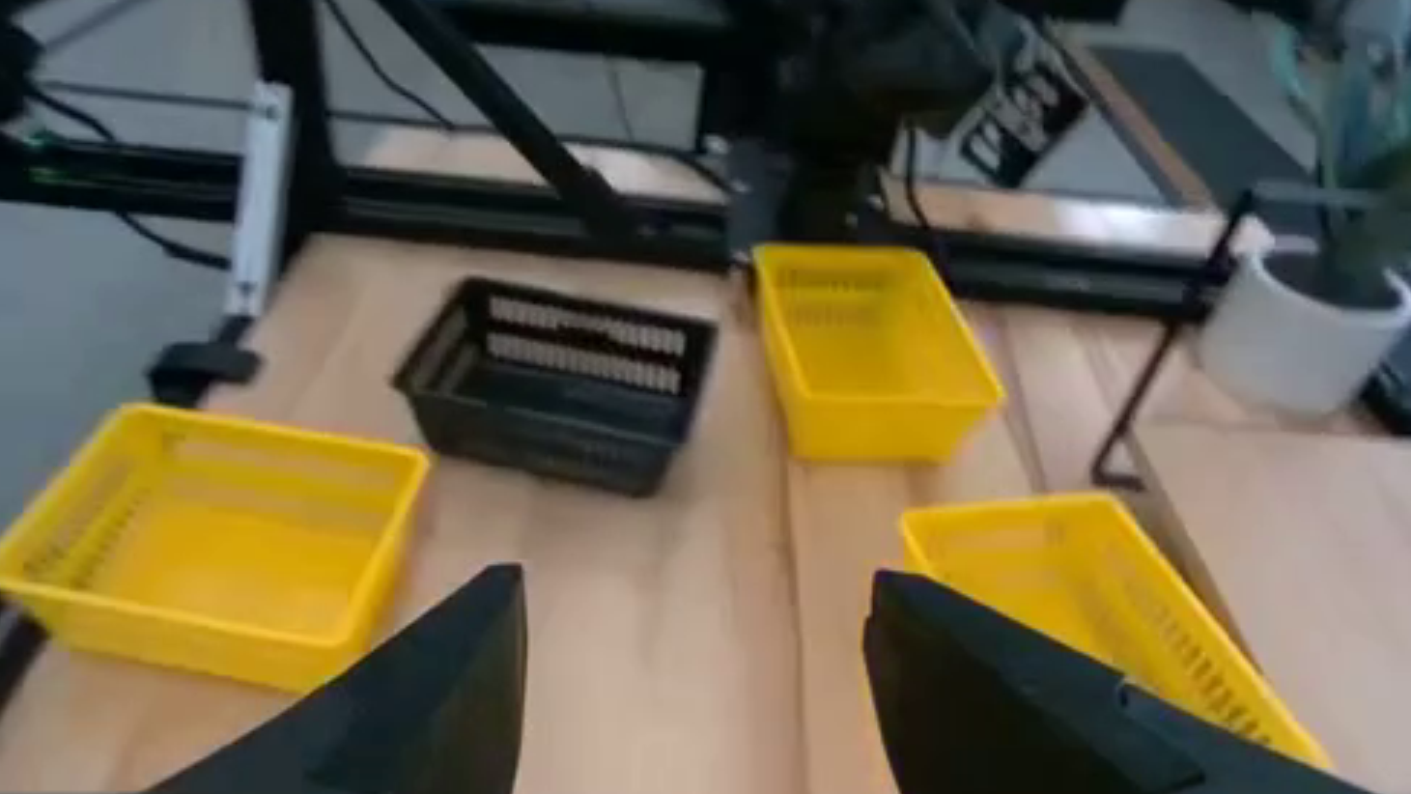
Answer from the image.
Q1. What is the distance between the camera and the yellow basket at pixel (198, 557)?
A) 90 centimeters
B) 22 centimeters
C) 44 centimeters
D) 182 centimeters
A1. C

Q2. The yellow basket at pixel (198, 557) — how wide is it in reality?
A) 15 centimeters
B) 25 centimeters
A2. A

